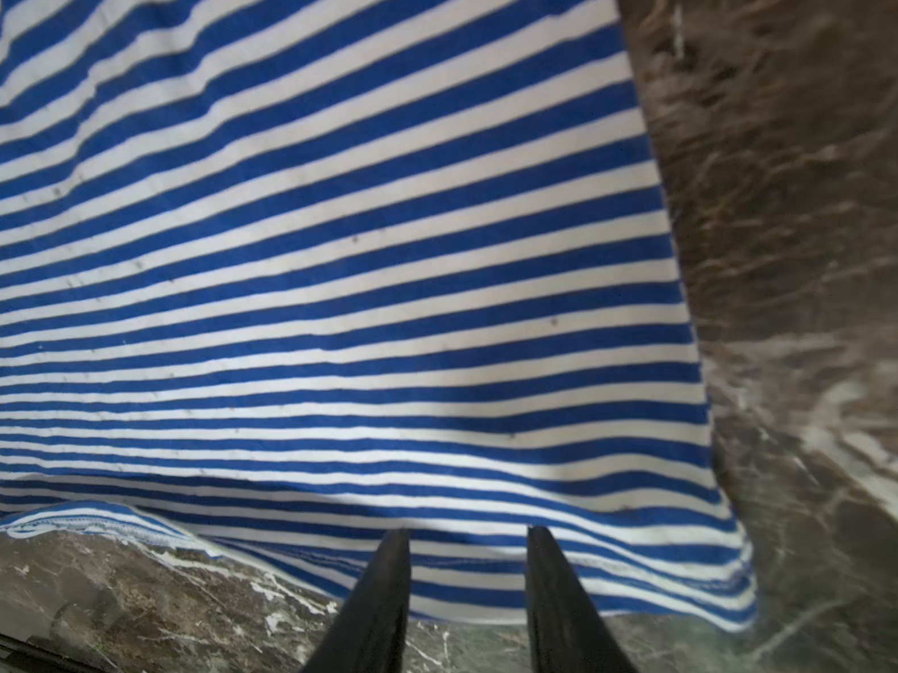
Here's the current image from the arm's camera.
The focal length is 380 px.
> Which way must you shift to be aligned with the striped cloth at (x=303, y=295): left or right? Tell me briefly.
The lateral correction needed for the striped cloth at (x=303, y=295) is to the left.
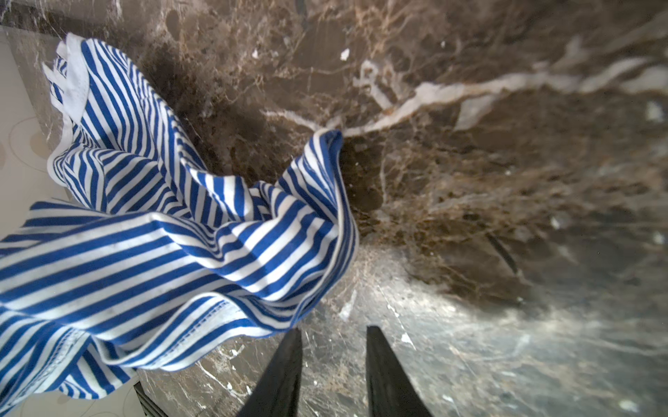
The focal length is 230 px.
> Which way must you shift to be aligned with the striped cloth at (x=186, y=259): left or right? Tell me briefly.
The lateral correction needed for the striped cloth at (x=186, y=259) is to the left.
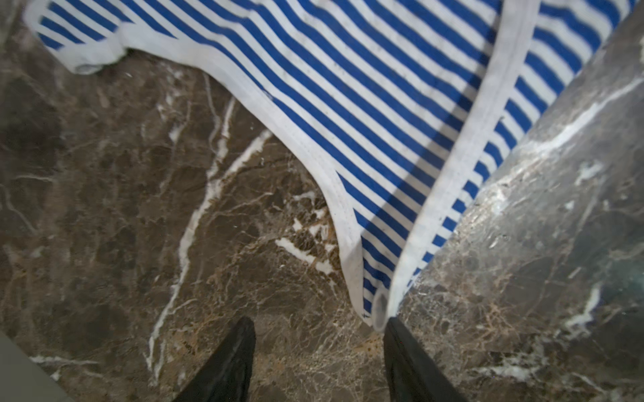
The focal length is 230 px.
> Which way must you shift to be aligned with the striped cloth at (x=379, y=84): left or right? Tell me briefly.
The lateral correction needed for the striped cloth at (x=379, y=84) is to the right.
